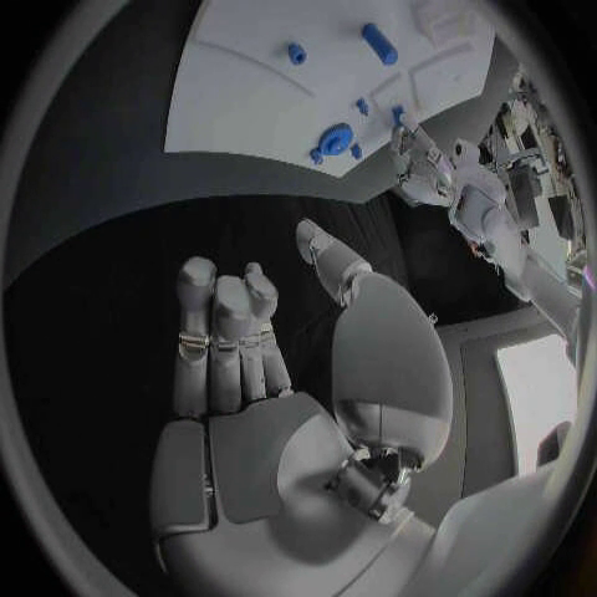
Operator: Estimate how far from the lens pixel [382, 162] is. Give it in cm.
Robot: The camera is 38.0 cm from pixel [382, 162].
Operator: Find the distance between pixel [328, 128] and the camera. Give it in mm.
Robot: I'd estimate 207 mm.
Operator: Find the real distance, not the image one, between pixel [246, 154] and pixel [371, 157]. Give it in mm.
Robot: Best guess: 317 mm.
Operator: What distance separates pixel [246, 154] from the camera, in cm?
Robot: Approximately 20.9 cm.
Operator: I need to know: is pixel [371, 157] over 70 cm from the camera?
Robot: No.
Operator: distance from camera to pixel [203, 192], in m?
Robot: 0.236 m or so.
